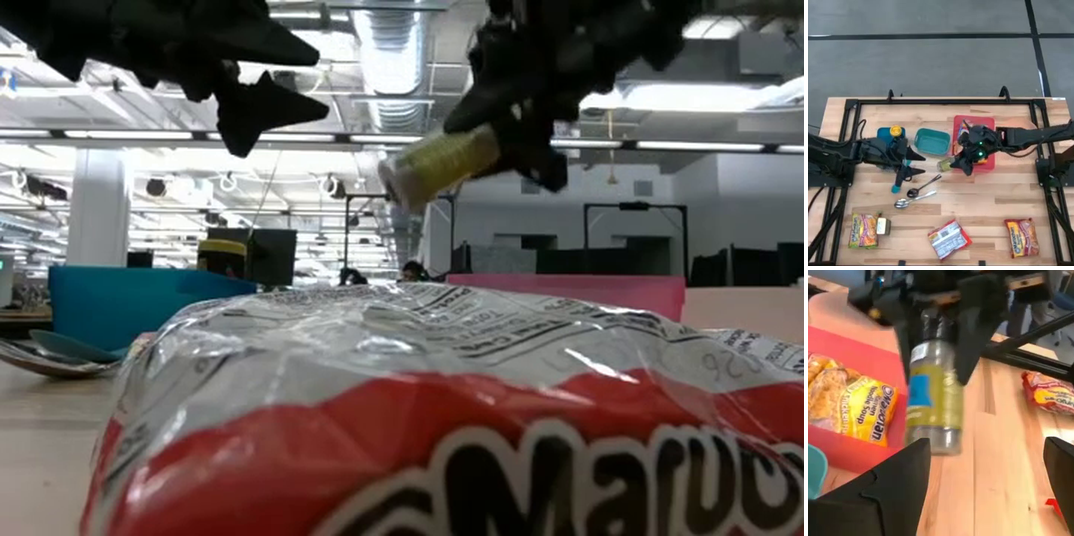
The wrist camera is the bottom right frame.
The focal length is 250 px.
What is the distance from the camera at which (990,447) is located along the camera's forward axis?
1.280 feet

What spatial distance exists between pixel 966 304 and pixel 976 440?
24.7cm

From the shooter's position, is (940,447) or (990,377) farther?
(990,377)

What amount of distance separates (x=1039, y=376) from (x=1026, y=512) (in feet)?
1.010

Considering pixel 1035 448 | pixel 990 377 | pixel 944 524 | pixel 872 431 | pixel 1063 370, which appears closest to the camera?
pixel 944 524

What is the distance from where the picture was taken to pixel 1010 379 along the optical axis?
22.51 inches

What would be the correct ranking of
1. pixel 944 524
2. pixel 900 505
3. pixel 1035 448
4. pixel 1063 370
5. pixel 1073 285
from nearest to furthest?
pixel 900 505 → pixel 944 524 → pixel 1035 448 → pixel 1063 370 → pixel 1073 285

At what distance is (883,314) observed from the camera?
22.6 centimetres

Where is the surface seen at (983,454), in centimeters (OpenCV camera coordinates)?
(6.5, 7.8, 37.5)

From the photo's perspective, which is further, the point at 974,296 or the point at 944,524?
the point at 944,524

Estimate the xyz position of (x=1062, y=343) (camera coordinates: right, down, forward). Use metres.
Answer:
(1.708, -0.834, 3.380)

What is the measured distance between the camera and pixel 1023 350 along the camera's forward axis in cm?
65.9

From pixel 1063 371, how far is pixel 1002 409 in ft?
0.888

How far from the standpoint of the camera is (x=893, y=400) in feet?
1.254

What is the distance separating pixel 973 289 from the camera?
0.184m

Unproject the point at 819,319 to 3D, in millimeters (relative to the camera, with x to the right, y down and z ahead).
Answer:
(-210, -145, 464)

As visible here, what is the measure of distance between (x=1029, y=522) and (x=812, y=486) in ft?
0.822

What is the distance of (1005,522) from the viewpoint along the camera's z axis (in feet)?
0.978

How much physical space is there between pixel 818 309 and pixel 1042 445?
0.462 meters

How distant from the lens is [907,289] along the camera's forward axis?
8.82 inches

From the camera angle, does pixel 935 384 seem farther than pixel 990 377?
No

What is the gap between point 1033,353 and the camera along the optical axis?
66.5 centimetres

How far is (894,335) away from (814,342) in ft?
0.421
